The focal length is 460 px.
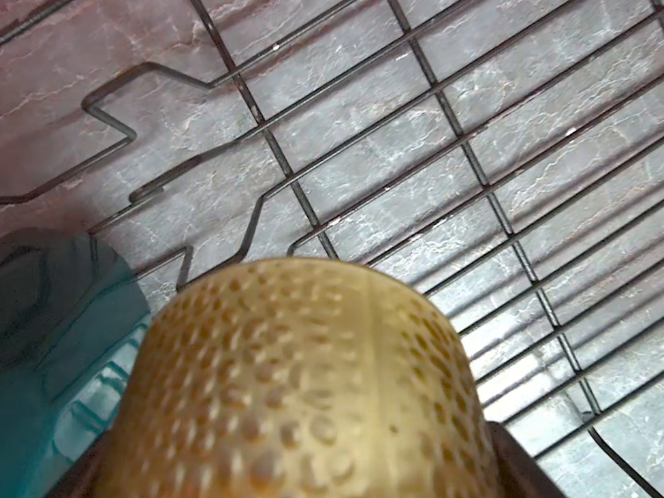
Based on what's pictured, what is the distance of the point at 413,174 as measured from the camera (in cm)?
23.3

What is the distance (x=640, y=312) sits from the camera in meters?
0.275

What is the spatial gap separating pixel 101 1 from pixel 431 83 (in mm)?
156

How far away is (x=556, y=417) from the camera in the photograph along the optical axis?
11.05 inches

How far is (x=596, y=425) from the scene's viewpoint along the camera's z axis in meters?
0.286

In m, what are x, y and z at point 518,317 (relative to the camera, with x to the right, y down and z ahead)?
(0.100, 0.033, 0.263)

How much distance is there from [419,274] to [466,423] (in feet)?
0.557

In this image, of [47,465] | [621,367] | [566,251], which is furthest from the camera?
[621,367]

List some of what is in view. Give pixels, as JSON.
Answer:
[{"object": "brown glass", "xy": [287, 422]}]

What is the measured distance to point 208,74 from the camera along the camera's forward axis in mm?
209

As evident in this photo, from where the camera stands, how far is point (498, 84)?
0.233 meters

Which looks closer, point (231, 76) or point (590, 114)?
point (231, 76)

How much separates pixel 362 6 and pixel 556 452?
0.253 metres

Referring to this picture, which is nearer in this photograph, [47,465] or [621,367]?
[47,465]

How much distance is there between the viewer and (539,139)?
0.796 ft

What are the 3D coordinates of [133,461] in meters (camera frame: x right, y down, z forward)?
(-0.030, 0.029, 0.070)

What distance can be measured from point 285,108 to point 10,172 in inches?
5.27

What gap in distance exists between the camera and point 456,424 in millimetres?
79
